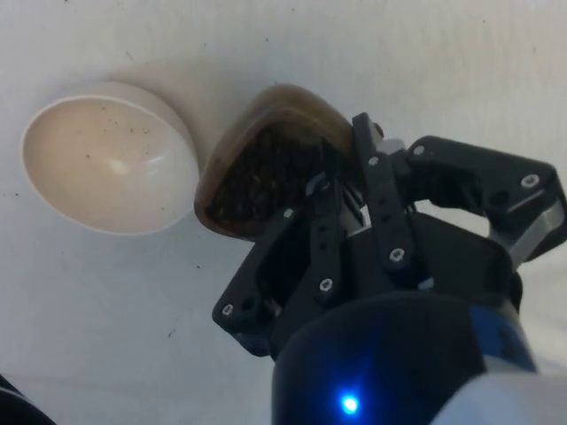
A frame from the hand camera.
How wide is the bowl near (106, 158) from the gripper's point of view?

5 inches

